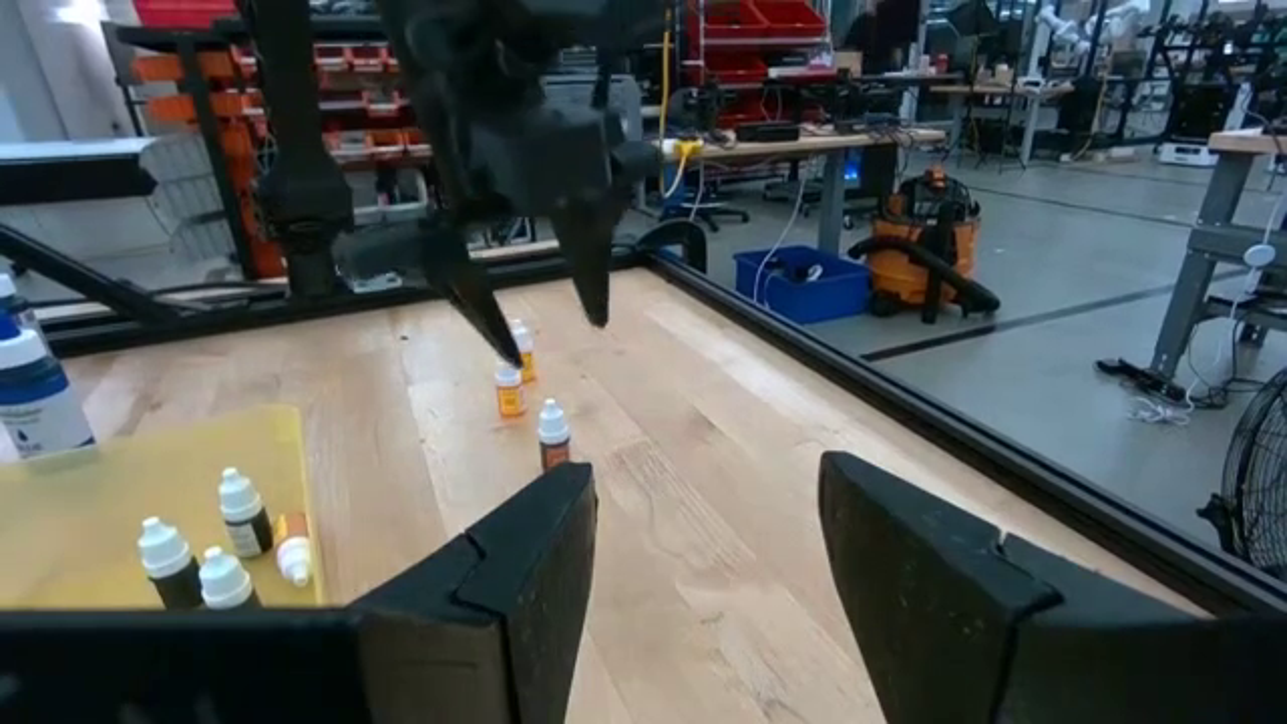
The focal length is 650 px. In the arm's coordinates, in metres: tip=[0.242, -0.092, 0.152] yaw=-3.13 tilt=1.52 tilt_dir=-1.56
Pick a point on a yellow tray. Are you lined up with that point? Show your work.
Yellow tray: pixel (77, 495)
Spot straight below the gripper: below the picture
Offset right in the picture: about -0.290 m
Offset up in the picture: about 0.168 m
Picture right, in the arm's axes = (cos(yaw), sin(yaw)) = (cos(-3.13), sin(-3.13)) = (-1.000, -0.012)
Picture up, in the arm's axes = (-sin(yaw), cos(yaw)) = (0.012, -1.000)
Move = offset right * picture right + offset up * picture up = -0.290 * (-1.000, -0.012) + 0.168 * (0.012, -1.000) = (0.292, -0.165) m
New position = tip + move = (0.242, -0.092) + (0.292, -0.165) = (0.534, -0.257) m
Distance to move = sqrt(0.292^2 + (-0.165)^2) = 0.335 m
Lined up (within 0.02 m)? 0.335 >= 0.02, so no
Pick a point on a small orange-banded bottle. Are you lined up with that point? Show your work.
Small orange-banded bottle: pixel (511, 405)
Spot straight below the gripper: below the picture
Offset right in the picture: about -0.111 m
Offset up in the picture: about 0.324 m
Picture right, in the arm's axes = (cos(yaw), sin(yaw)) = (cos(-3.13), sin(-3.13)) = (-1.000, -0.012)
Picture up, in the arm's axes = (-sin(yaw), cos(yaw)) = (0.012, -1.000)
Move = offset right * picture right + offset up * picture up = -0.111 * (-1.000, -0.012) + 0.324 * (0.012, -1.000) = (0.115, -0.323) m
New position = tip + move = (0.242, -0.092) + (0.115, -0.323) = (0.357, -0.415) m
Distance to move = sqrt(0.115^2 + (-0.323)^2) = 0.343 m
Lined up (within 0.02 m)? 0.343 >= 0.02, so no
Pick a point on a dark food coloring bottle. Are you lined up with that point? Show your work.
Dark food coloring bottle: pixel (248, 523)
Spot straight below the gripper: below the picture
Offset right in the picture: about -0.209 m
Offset up in the picture: about 0.166 m
Picture right, in the arm's axes = (cos(yaw), sin(yaw)) = (cos(-3.13), sin(-3.13)) = (-1.000, -0.012)
Picture up, in the arm's axes = (-sin(yaw), cos(yaw)) = (0.012, -1.000)
Move = offset right * picture right + offset up * picture up = -0.209 * (-1.000, -0.012) + 0.166 * (0.012, -1.000) = (0.211, -0.163) m
New position = tip + move = (0.242, -0.092) + (0.211, -0.163) = (0.453, -0.255) m
Distance to move = sqrt(0.211^2 + (-0.163)^2) = 0.267 m
Lined up (within 0.02 m)? 0.267 >= 0.02, so no
